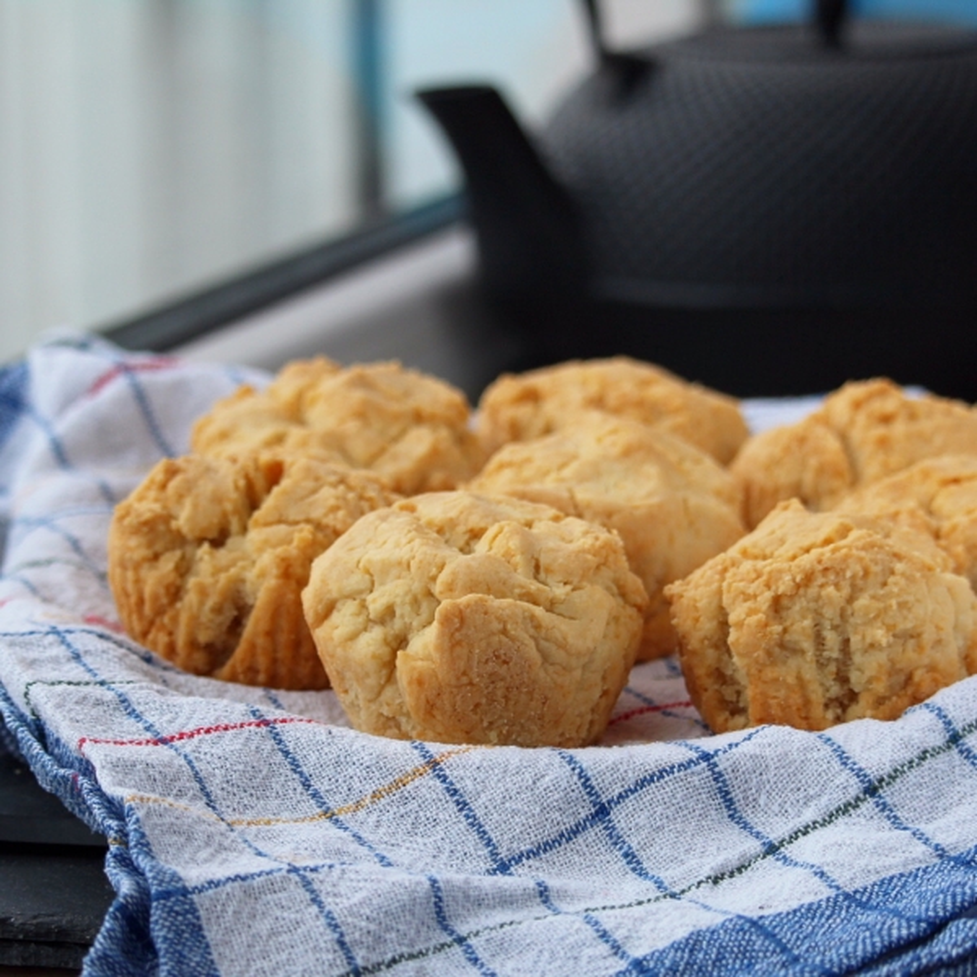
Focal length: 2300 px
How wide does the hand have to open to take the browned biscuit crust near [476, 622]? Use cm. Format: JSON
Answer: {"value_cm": 6.9}
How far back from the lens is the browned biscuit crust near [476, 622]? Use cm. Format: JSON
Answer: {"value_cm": 46.6}
